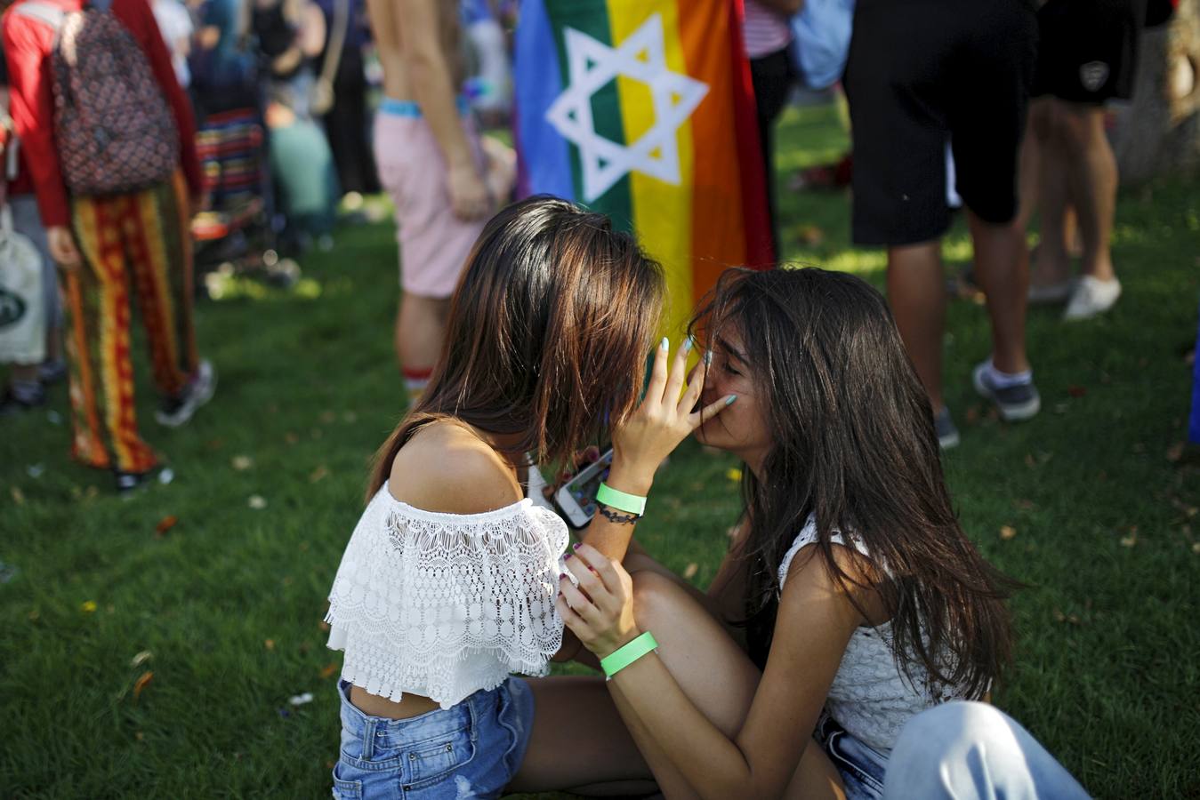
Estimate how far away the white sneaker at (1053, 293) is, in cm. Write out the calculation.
Opposite edges: (1027, 296), (1073, 289)
Physical size across the line of sight ≈ 18.7 cm
Size in pixels = √((1073 - 1027)² + (296 - 289)²) = 47 px
Focal length ≈ 1070 px
Distance from the camera = focal length × physical size / size in pixels = 1070 × 18.7 / 47 = 425.7 cm
